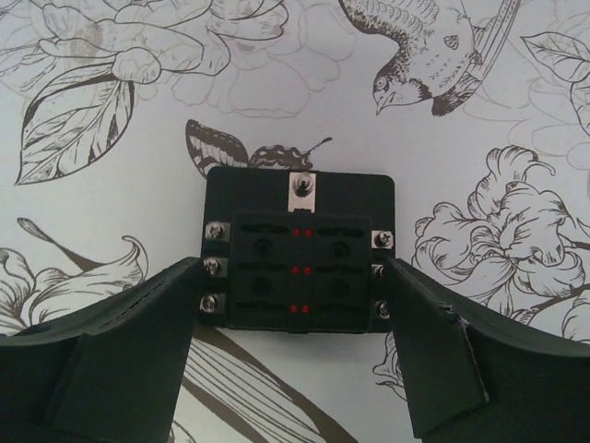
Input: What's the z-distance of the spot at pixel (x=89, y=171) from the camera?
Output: Looks like 16.2 centimeters.
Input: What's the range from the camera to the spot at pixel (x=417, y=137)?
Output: Around 17.4 centimeters.
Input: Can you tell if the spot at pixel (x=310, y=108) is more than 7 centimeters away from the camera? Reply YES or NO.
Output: YES.
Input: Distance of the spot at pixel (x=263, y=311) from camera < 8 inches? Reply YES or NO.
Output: YES.
